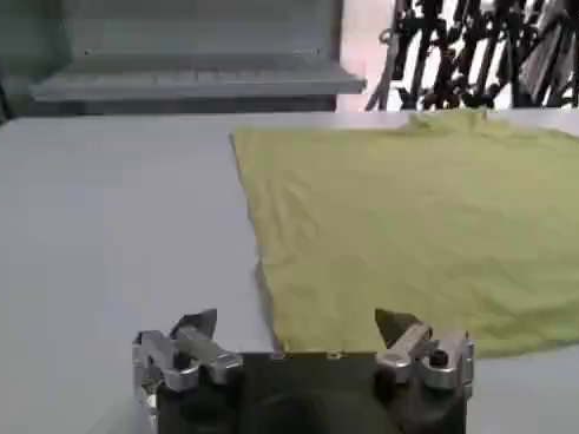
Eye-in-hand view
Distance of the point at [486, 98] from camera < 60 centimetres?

No

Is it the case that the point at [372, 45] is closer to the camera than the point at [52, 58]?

No

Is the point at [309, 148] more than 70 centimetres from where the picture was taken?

No

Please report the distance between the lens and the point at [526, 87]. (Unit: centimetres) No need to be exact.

153

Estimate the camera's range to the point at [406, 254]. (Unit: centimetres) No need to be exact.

33

